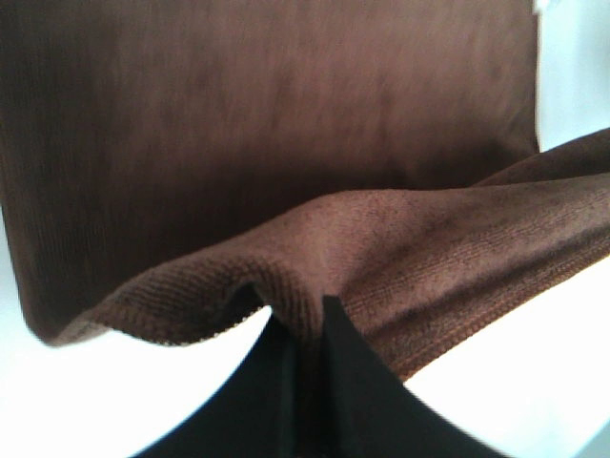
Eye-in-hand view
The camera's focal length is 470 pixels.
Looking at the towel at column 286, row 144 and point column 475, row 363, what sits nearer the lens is the towel at column 286, row 144.
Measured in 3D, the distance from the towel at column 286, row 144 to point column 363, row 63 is 6.0 cm.
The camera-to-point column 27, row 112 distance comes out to 15.5 cm.
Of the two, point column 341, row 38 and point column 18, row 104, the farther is point column 341, row 38.
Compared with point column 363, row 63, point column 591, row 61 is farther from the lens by 12.5 cm.
